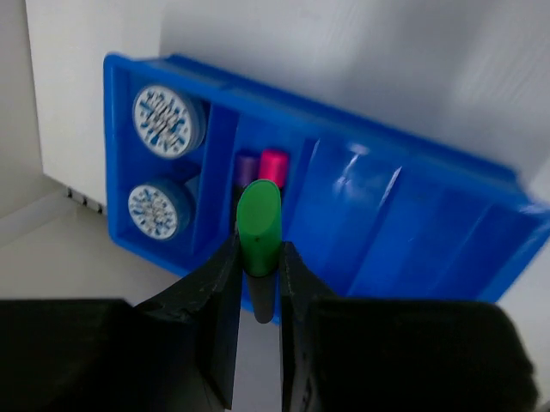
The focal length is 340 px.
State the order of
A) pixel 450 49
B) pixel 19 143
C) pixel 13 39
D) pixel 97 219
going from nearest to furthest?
pixel 450 49, pixel 13 39, pixel 19 143, pixel 97 219

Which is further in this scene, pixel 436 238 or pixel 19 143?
pixel 19 143

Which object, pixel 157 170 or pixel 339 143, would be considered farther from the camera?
pixel 157 170

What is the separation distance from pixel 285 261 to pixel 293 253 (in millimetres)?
11

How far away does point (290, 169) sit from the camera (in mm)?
341

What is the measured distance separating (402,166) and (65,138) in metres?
0.43

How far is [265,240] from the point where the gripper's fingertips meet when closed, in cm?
2.3

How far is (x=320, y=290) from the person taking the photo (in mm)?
89

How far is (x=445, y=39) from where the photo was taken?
0.25m

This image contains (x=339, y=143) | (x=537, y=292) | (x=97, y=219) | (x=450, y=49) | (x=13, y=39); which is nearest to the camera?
(x=339, y=143)

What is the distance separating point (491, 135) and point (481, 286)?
0.395ft

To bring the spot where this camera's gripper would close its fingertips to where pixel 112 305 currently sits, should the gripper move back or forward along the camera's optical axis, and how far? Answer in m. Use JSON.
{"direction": "back", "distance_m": 0.116}

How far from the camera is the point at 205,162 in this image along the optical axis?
0.31m

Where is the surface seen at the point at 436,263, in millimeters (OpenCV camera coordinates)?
(158, 53, 328)

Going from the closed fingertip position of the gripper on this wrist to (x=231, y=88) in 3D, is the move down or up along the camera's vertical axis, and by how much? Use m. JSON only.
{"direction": "up", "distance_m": 0.113}

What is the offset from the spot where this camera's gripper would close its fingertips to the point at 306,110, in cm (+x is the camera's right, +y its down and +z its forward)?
(3.2, -9.9, 13.3)

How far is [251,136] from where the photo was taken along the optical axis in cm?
34.2

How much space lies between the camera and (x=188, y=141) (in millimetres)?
286

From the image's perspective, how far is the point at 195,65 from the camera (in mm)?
318

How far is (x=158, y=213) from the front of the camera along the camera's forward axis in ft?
1.10

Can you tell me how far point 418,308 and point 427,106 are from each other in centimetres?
28.3

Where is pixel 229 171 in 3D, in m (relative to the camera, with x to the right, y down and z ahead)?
(-0.048, -0.041, 0.363)

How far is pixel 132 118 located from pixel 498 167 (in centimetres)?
31.7

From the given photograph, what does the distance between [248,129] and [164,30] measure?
0.418 ft

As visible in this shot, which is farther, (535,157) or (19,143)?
(19,143)

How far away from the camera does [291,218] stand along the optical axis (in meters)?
0.36

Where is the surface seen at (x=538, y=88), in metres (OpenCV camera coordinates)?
(0.194, -0.088, 0.245)
